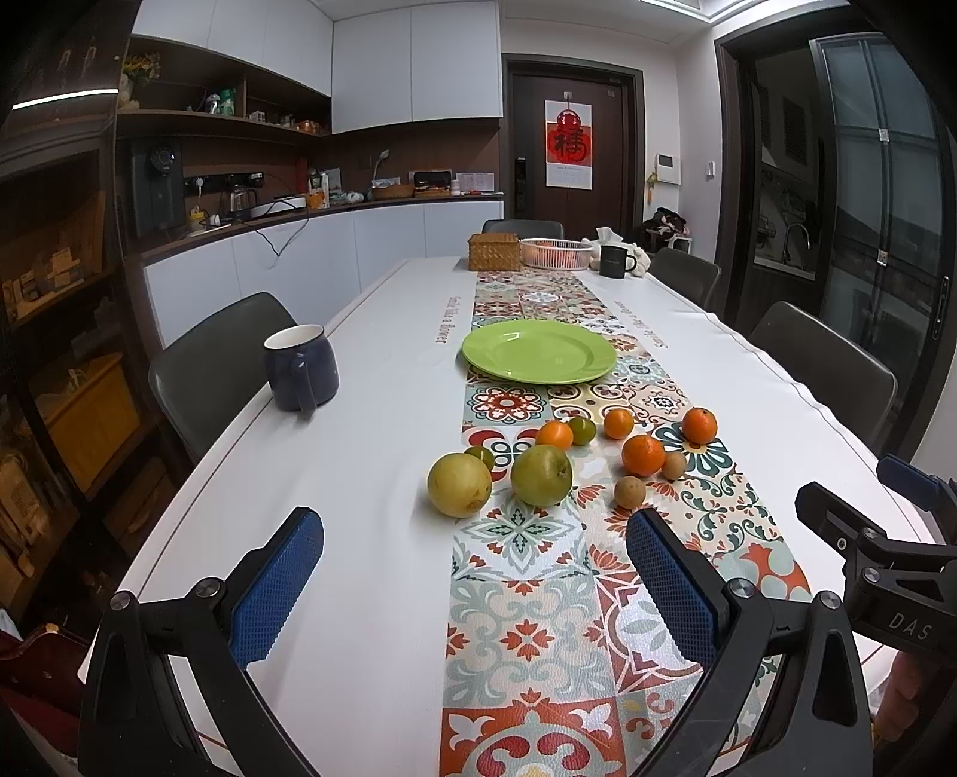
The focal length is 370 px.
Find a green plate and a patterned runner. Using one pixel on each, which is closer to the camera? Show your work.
Green plate: pixel (523, 352), depth: about 52.1 cm
Patterned runner: pixel (566, 673), depth: about 16.6 cm
Compare the depths: 16.6 < 52.1
Answer: patterned runner
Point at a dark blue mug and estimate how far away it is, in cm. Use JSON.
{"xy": [300, 363], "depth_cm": 36.3}
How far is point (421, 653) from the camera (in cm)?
18.1
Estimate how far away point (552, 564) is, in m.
0.24
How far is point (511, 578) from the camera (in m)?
0.23
